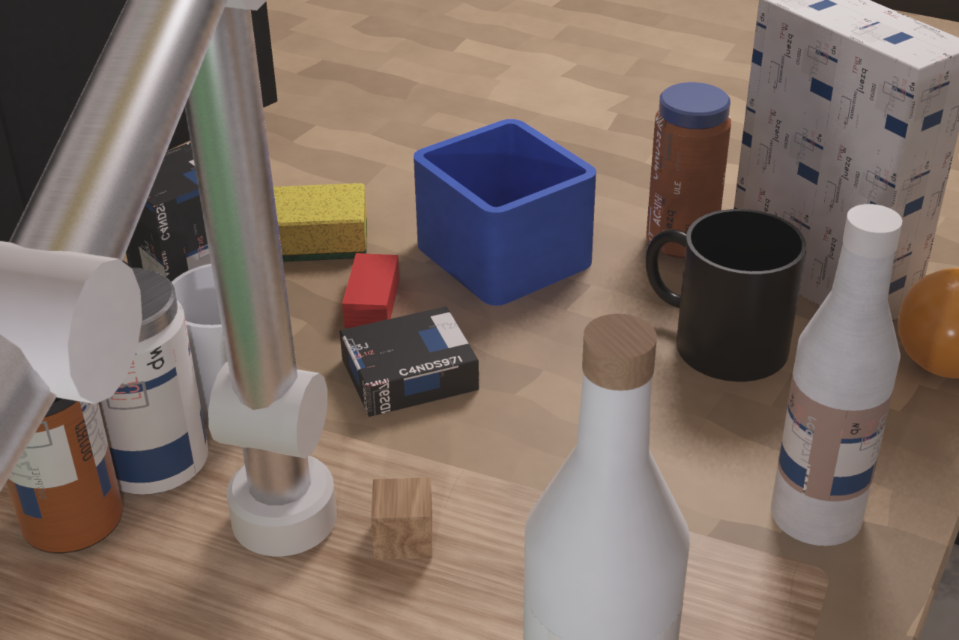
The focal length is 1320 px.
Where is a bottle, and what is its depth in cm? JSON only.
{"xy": [840, 390], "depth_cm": 78.0}
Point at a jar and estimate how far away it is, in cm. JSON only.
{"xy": [688, 159], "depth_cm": 105.9}
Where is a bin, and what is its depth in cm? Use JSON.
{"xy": [513, 231], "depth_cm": 103.6}
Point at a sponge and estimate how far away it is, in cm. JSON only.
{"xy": [321, 221], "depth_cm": 110.4}
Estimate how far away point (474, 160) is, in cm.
113.1
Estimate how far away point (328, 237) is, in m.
1.11
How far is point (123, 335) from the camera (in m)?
0.49
